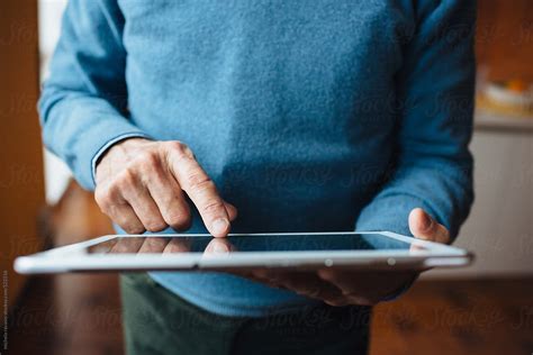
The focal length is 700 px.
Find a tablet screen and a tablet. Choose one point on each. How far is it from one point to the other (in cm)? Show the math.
Tablet screen: at (251, 243), depth ≈ 53.8 cm
Tablet: at (244, 252), depth ≈ 49.5 cm
Gap across the image ≈ 0.4 cm
Depth gap = 53.8 - 49.5 = 4.3 cm
Straight-line distance = sqrt(gap across the image^2 + depth gap^2) = sqrt(0.4^2 + 4.3^2) = 4.3 cm
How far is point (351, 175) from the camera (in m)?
0.67
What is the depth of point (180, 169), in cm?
55.2
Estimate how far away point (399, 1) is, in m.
0.63
